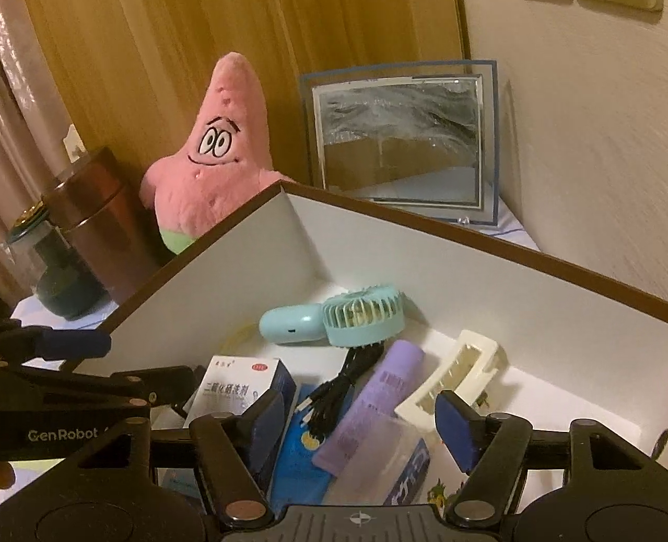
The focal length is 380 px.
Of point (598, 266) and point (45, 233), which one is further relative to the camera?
point (45, 233)

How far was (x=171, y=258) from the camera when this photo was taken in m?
0.494

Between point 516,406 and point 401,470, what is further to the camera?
point 516,406

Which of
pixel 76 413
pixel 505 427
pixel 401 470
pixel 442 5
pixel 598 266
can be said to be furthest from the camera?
pixel 442 5

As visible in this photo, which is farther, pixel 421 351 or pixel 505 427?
pixel 421 351

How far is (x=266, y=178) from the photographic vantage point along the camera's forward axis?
1.281 feet

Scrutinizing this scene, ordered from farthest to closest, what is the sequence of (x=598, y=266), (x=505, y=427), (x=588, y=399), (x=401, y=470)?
(x=598, y=266), (x=588, y=399), (x=401, y=470), (x=505, y=427)

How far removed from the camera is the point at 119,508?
0.162 feet

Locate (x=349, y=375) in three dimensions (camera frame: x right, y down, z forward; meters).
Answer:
(0.011, 0.077, 0.282)

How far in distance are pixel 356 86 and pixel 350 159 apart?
8.3 cm

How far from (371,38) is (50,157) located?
4.675 feet

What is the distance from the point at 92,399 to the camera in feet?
0.402

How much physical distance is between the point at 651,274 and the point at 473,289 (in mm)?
125

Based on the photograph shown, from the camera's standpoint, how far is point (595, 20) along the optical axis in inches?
6.71

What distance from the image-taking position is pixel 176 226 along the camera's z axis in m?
0.387

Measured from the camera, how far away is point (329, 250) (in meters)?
0.355

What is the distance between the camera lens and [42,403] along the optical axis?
0.100m

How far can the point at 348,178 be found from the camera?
0.440m

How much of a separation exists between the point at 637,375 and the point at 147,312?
1.129 ft

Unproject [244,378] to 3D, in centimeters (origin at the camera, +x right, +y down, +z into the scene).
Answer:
(-6.8, 8.0, 28.0)

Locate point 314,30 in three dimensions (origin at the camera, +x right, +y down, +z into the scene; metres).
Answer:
(-0.026, -0.272, 0.381)

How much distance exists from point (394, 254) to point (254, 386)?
141mm

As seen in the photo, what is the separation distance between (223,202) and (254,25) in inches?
8.21
